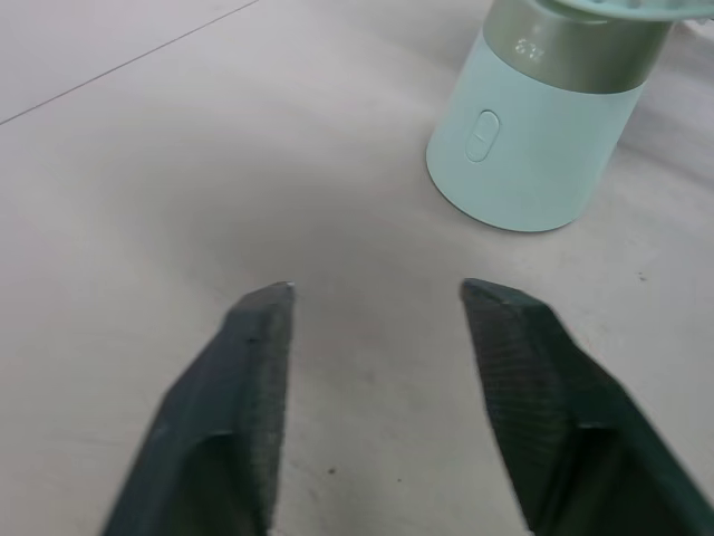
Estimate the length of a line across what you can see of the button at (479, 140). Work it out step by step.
Real size ≈ 2.0 cm
Endpoints: (470, 160), (494, 113)
Apparent size = √((494 - 470)² + (160 - 113)²) = 53 px
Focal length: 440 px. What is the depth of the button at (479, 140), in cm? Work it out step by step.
Depth = focal length · real size / apparent size = 440 · 2.0 / 53 = 16.6 cm
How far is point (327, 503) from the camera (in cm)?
10.9
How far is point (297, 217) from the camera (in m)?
0.179
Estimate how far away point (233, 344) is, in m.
0.069
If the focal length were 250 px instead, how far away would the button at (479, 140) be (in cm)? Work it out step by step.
Depth = focal length · real size / apparent size = 250 · 2.0 / 53 = 9.4 cm
